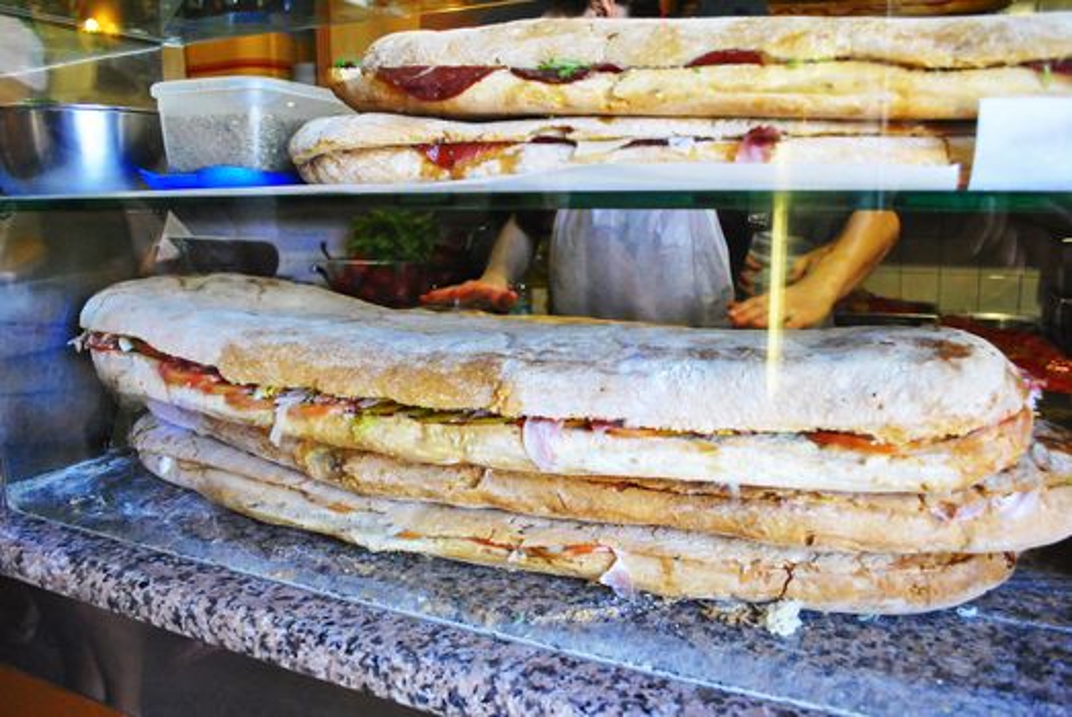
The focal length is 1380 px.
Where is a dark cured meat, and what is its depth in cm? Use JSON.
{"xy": [433, 80], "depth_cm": 116.8}
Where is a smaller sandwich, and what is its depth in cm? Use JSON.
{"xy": [593, 146], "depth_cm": 111.3}
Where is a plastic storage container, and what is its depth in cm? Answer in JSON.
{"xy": [236, 121], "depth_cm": 126.6}
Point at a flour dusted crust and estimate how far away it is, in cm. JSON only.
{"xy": [574, 365], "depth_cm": 103.6}
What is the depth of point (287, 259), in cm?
147.0
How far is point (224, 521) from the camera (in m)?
1.225
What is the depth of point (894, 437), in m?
0.954
